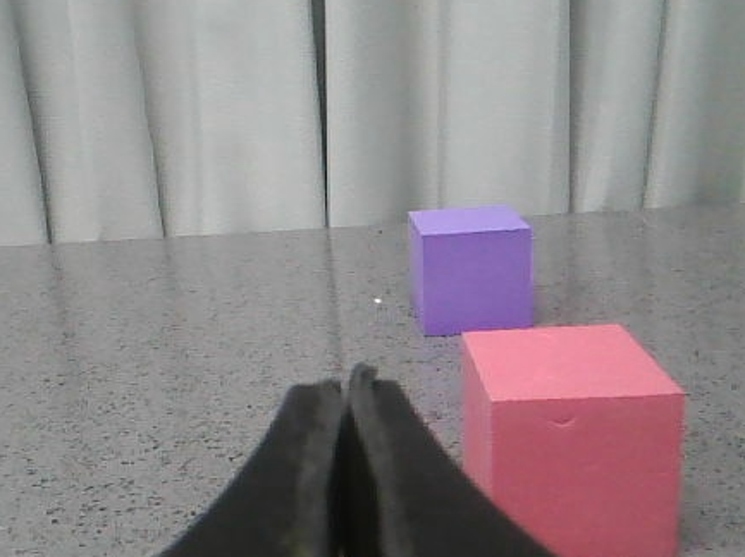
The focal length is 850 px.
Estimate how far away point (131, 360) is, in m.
0.468
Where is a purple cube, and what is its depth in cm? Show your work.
Pixel: (468, 253)
Opposite edges: (412, 273), (531, 267)
Apparent size = √((531 - 412)² + (273 - 267)²) = 119 px
Physical size ≈ 6.5 cm
Depth = focal length × physical size / apparent size = 850 × 6.5 / 119 = 46.4 cm
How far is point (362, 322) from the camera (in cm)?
50.3
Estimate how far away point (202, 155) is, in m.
0.719
